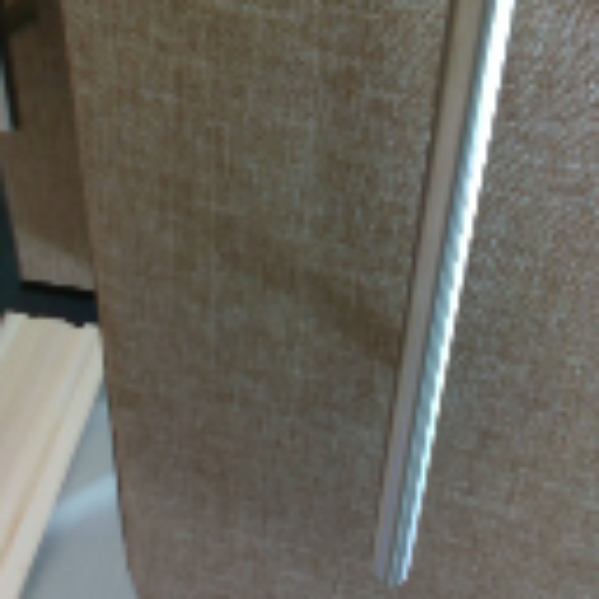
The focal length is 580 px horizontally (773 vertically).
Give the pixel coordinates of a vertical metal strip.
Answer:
[446, 283]

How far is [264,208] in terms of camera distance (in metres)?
0.170

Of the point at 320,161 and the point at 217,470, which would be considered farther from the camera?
the point at 217,470

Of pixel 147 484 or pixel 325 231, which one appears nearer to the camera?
pixel 325 231

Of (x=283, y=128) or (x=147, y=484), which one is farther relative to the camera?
(x=147, y=484)

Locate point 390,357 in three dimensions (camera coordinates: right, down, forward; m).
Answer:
(0.029, 0.014, 0.182)

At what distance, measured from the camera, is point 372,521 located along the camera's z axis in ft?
0.705

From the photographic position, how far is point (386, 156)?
0.513ft

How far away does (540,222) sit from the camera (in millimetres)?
154

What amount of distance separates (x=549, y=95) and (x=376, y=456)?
10.4cm

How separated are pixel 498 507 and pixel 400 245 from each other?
8.2 centimetres

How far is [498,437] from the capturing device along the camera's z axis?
7.30 inches

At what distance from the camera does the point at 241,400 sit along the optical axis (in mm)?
204

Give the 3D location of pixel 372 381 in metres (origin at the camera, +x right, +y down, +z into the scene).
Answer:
(0.023, 0.020, 0.188)

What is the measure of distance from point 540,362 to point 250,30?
0.108m

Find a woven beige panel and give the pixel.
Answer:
(259, 306)

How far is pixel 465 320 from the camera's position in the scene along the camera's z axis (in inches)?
6.70

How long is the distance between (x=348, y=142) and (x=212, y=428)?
9.8 centimetres

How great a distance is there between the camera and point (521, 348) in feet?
0.559
